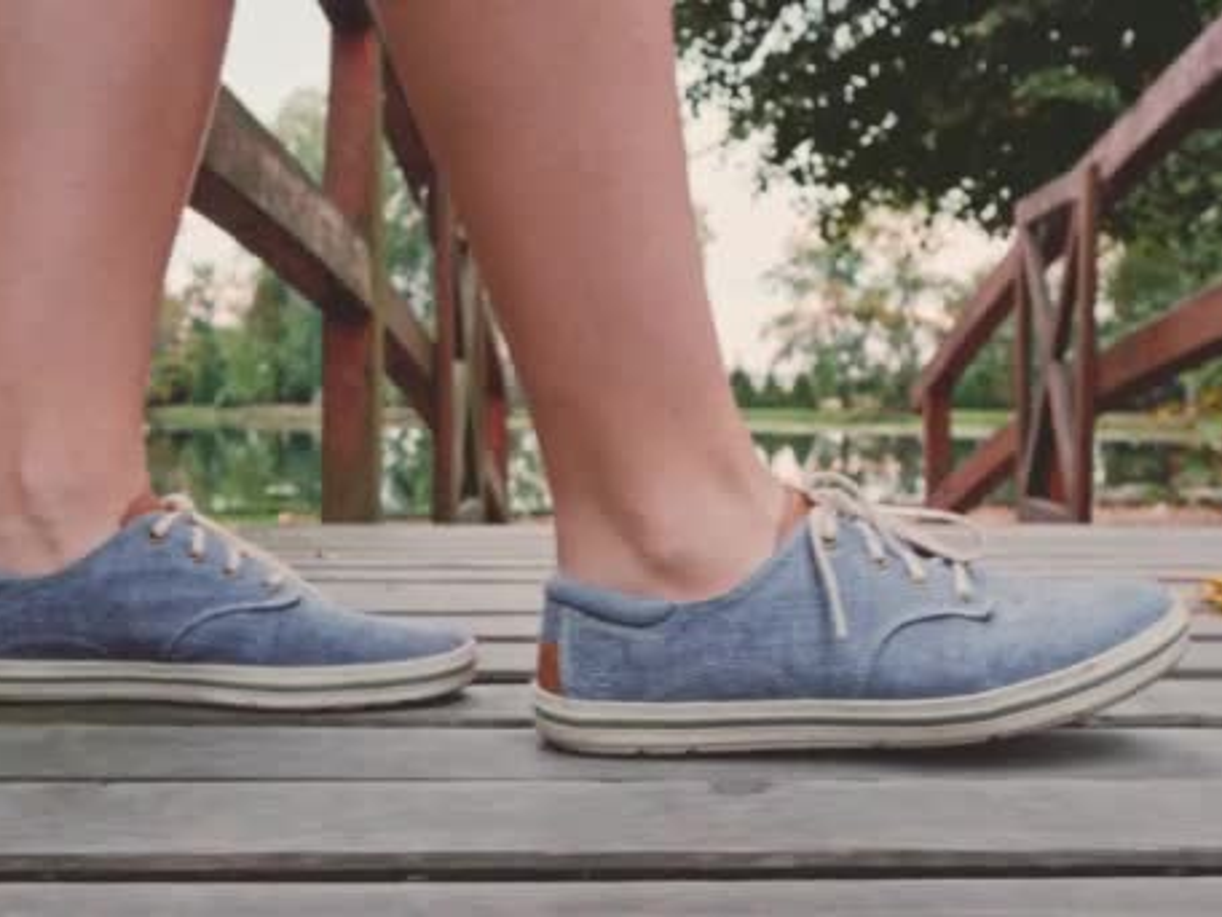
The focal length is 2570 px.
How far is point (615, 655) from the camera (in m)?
1.106
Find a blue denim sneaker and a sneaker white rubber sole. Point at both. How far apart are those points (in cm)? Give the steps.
Blue denim sneaker: pixel (845, 647), depth ≈ 109.9 cm
Sneaker white rubber sole: pixel (866, 717), depth ≈ 109.0 cm
Gap in the image plane ≈ 3.0 cm
Depth gap = 109.9 - 109.0 = 0.9 cm
Straight-line distance = sqrt(gap in the image plane^2 + depth gap^2) = sqrt(3.0^2 + 0.9^2) = 3.1 cm
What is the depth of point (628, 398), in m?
1.090
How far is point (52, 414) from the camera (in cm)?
116.4
